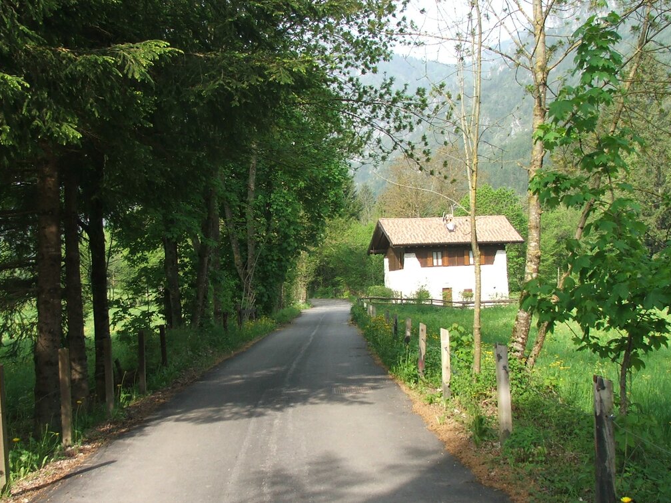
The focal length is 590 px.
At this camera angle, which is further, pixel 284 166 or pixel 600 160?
pixel 284 166

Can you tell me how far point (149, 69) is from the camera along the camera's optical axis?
27.4ft

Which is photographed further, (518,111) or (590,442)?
(518,111)

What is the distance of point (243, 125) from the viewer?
9326mm

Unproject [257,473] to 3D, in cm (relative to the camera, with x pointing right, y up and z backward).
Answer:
(-82, -233, -624)

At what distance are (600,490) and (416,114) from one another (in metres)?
8.77

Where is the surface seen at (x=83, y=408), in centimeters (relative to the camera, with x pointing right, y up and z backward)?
(-397, -247, -936)

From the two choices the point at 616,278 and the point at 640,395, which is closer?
the point at 616,278

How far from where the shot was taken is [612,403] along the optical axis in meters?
4.55

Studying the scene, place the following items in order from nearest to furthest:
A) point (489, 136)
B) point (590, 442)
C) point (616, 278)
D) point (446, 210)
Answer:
point (616, 278), point (590, 442), point (489, 136), point (446, 210)

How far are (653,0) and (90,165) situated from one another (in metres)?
8.98

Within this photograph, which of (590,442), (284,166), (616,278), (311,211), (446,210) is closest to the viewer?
(616,278)

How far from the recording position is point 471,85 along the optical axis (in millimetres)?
10135

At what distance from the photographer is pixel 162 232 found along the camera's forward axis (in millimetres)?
14065

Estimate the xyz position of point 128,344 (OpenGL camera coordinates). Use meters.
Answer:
(-5.21, -2.35, -14.96)

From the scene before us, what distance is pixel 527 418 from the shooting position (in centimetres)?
733

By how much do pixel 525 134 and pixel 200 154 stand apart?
397 inches

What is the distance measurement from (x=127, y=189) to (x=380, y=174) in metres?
5.09

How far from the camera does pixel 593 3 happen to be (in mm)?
8496

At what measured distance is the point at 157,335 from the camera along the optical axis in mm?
15104

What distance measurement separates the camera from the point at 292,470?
6277 mm

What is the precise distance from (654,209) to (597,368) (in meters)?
36.5

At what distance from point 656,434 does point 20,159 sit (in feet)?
25.8
